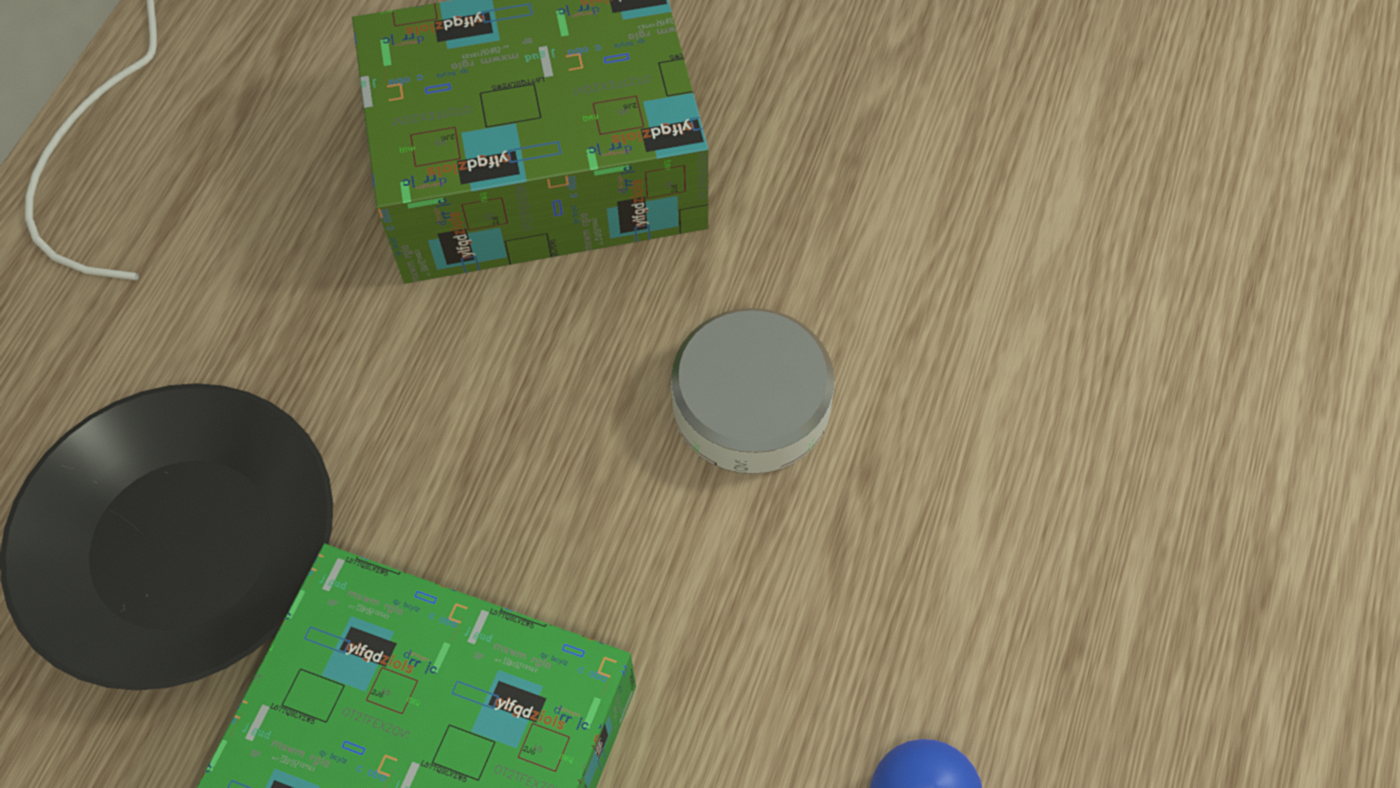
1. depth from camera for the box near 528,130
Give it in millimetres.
755 mm.
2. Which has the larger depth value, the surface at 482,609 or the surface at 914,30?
The surface at 914,30.
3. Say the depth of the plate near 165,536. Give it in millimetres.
726 mm.
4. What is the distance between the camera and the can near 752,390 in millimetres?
728 mm.
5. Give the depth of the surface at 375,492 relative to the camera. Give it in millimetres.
741 mm.
